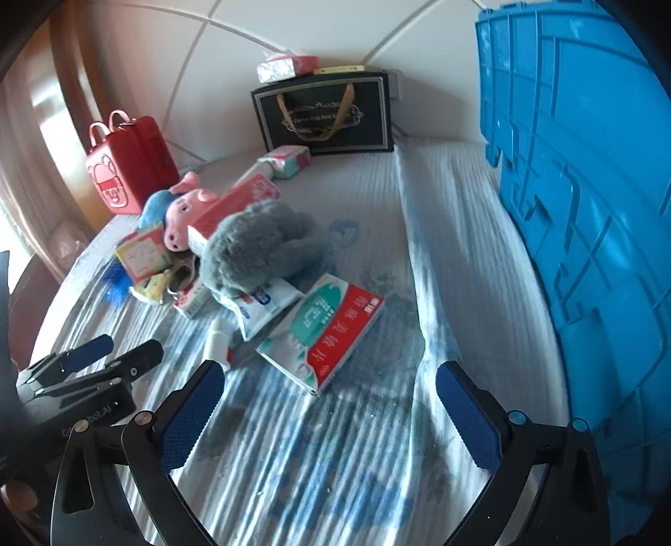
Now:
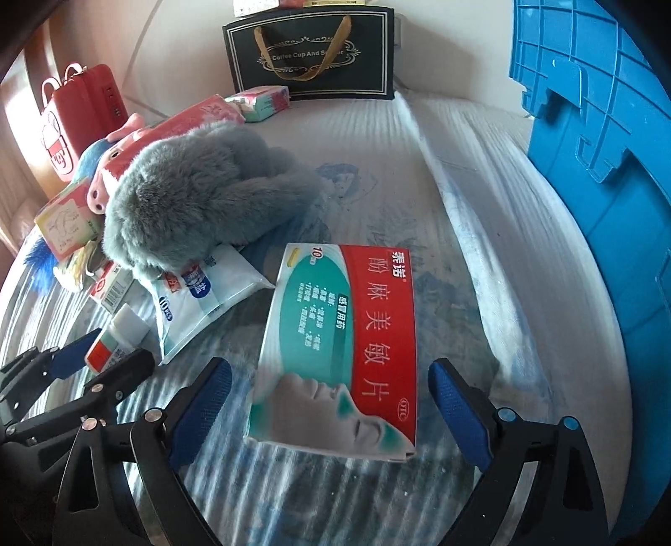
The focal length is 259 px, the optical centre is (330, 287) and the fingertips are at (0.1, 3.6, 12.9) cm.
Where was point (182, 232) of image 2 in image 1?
[254, 271]
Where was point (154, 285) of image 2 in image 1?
[233, 301]
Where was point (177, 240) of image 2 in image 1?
[251, 275]
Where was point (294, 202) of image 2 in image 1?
[315, 253]
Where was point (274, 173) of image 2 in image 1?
[302, 233]
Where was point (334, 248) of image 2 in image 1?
[338, 282]
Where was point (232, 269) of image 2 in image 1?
[282, 289]
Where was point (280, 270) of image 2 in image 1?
[308, 291]
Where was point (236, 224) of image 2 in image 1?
[283, 266]
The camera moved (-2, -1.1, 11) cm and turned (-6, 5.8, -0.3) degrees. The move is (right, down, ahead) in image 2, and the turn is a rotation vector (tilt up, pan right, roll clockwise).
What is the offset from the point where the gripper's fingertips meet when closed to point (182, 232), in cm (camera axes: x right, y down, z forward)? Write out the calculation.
Match in image 1: (254, 271)
Lens distortion: too large to triangulate
Depth by eye ≈ 10.9 cm
Right of the camera ≈ -7.2 cm
Down from the camera ≈ -2.7 cm
From the fingertips = (right, down, depth) - fingertips = (-7.2, -2.7, 10.9) - (0.1, 3.6, 12.9) = (-7.3, -6.3, -2.0) cm
Between the fingers? no
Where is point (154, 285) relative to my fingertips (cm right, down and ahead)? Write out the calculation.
Match in image 1: (233, 301)
Lens distortion: too large to triangulate
Depth by eye ≈ 12.3 cm
Right of the camera ≈ -10.1 cm
Down from the camera ≈ -0.1 cm
From the fingertips = (right, down, depth) - fingertips = (-10.1, -0.1, 12.3) - (0.1, 3.6, 12.9) = (-10.2, -3.7, -0.6) cm
Between the fingers? no
